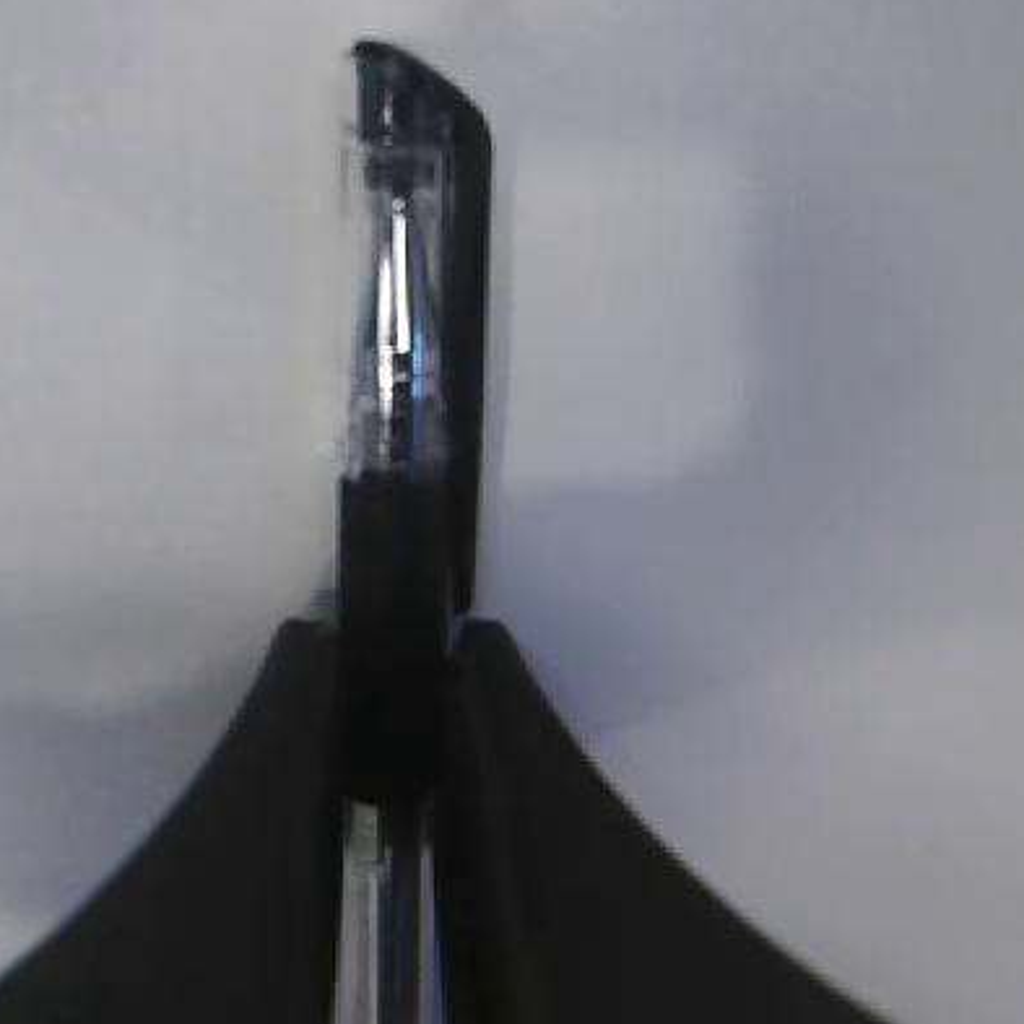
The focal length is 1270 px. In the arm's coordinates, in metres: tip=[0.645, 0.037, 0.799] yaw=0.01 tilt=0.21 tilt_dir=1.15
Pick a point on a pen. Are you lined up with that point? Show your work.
Pen: pixel (406, 471)
Going straight down, the gripper lands at: (385, 660)
Offset right in the image ≈ 0.001 m
Offset up in the image ≈ 0.020 m
Image right, in the arm's axes = (cos(yaw), sin(yaw)) = (cos(0.01), sin(0.01)) = (1.000, 0.010)
Image up, in the arm's axes = (-sin(yaw), cos(yaw)) = (-0.010, 1.000)
Move = offset right × image right + offset up × image up = 0.001 × (1.000, 0.010) + 0.020 × (-0.010, 1.000) = (0.001, 0.020) m
Target = tip + move = (0.645, 0.037) + (0.001, 0.020) = (0.646, 0.057) m
Distance to move = √(0.001² + 0.020²) = 0.02002 m
Lined up (within 0.02 m)? 0.02002 ≥ 0.02, so no
